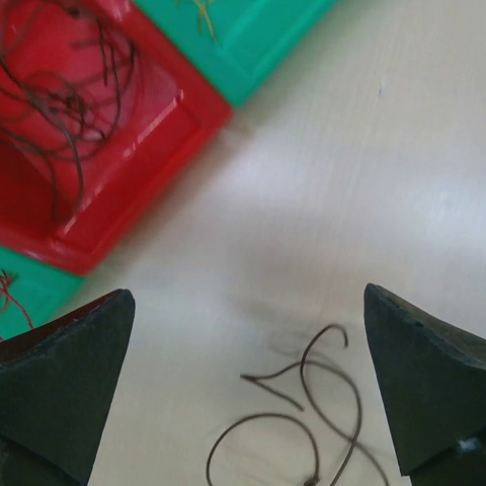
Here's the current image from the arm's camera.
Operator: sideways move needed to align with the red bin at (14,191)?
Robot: Left 4.9 inches.
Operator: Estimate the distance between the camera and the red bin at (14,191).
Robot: 8.3 inches.
